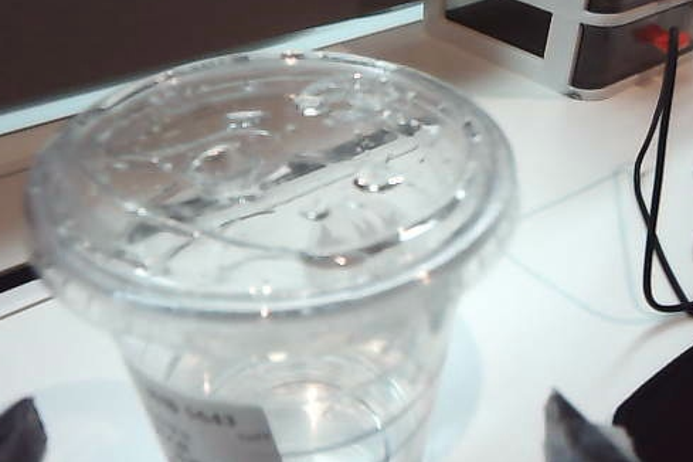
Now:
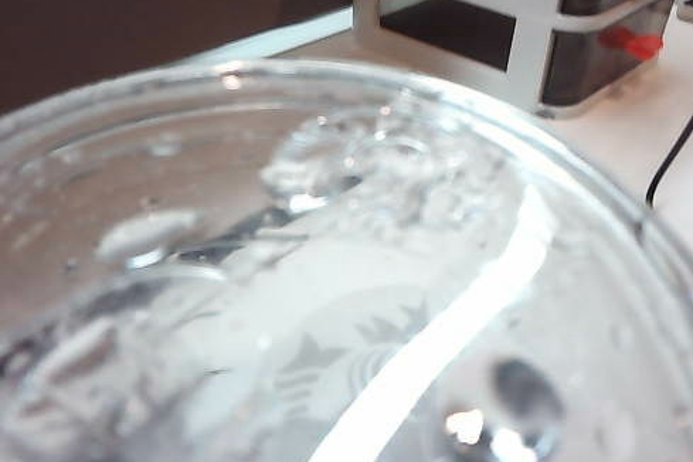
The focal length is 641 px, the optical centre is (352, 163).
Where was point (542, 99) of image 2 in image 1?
[571, 83]
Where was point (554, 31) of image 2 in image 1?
[582, 25]
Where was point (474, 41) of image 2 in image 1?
[519, 32]
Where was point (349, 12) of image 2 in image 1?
[421, 6]
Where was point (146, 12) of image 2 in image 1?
[257, 0]
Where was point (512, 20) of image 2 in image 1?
[549, 15]
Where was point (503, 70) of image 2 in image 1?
[541, 57]
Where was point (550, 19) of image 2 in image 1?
[578, 15]
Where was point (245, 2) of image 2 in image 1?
out of view
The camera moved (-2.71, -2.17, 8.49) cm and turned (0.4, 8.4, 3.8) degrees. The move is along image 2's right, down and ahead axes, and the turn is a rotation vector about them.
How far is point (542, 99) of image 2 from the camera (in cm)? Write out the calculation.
Same point in image 1: (571, 83)
Lens distortion: small
Without the rotation = (571, 83) rotated by (-0.4, -8.4, -3.8) degrees = (465, 80)
Shift in x = 465 − 542 = -77 px
Pixels from centre = 465 − 352 = 113 px
Depth = (focal length × move right − pixels from centre × move ahead) / shift = (641 × (-2.71) − 113 × 8.49) / (-77) = (-1737.11 − 959.37) / (-77) = -2696.48 / (-77) = 35.0 cm
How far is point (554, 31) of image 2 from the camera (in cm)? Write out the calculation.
Same point in image 1: (582, 25)
Lens distortion: small
Without the rotation = (582, 25) rotated by (-0.4, -8.4, -3.8) degrees = (471, 24)
Shift in x = 471 − 554 = -83 px
Pixels from centre = 471 − 352 = 119 px
Depth = (focal length × move right − pixels from centre × move ahead) / shift = (641 × (-2.71) − 119 × 8.49) / (-83) = (-1737.11 − 1010.31) / (-83) = -2747.42 / (-83) = 33.1 cm
